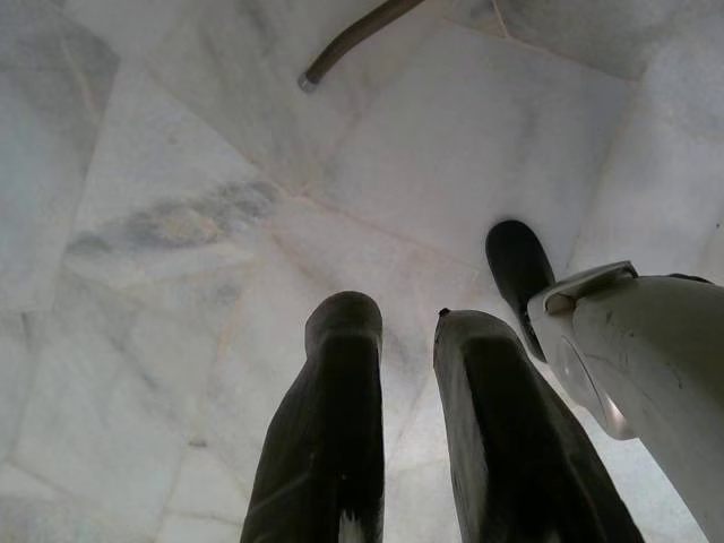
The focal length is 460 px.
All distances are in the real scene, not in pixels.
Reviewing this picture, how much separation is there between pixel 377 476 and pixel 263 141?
0.680 metres

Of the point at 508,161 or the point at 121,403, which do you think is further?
the point at 121,403

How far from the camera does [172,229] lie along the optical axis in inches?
29.13

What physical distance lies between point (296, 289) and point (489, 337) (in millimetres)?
636

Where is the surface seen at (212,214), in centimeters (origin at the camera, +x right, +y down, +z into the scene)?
(-24.0, -8.9, 72.1)

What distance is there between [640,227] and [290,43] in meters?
0.548

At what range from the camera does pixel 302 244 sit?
2.273 ft

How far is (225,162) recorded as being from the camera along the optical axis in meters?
0.709

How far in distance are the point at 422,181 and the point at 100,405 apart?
0.668m

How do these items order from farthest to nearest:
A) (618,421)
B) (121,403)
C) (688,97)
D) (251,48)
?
1. (121,403)
2. (251,48)
3. (688,97)
4. (618,421)

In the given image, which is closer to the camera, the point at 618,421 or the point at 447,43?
the point at 618,421

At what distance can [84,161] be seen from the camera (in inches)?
30.34

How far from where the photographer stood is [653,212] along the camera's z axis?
59.5 centimetres

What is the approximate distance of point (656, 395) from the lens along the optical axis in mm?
181

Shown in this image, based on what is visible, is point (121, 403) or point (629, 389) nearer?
point (629, 389)

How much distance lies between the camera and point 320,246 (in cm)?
68.7

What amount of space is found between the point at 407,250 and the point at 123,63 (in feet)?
1.797

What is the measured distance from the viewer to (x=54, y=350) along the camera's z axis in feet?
2.660

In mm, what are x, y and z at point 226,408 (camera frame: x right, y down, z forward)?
(-224, 223, 746)

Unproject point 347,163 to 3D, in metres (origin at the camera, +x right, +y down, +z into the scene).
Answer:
(-0.025, -0.155, 0.666)

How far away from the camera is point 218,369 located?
29.23 inches

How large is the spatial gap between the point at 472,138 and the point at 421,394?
0.356m

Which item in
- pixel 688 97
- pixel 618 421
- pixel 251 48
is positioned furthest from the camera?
pixel 251 48
